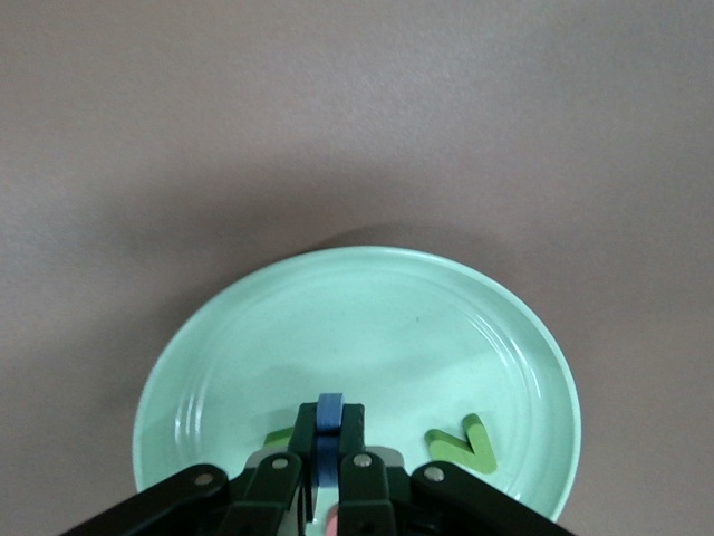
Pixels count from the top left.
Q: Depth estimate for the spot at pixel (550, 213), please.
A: From the lens, the spot at pixel (550, 213) is about 19.5 cm away.
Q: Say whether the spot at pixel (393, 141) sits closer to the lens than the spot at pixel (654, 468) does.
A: yes
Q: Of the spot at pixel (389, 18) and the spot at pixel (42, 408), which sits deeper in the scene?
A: Given the spot at pixel (389, 18) and the spot at pixel (42, 408), the farther one from the lens is the spot at pixel (42, 408).
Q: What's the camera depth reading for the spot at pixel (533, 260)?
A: Relative to the camera, the spot at pixel (533, 260) sits at a depth of 20.1 cm.
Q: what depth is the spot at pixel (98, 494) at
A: Measured from the camera, the spot at pixel (98, 494) is 21.5 cm away.
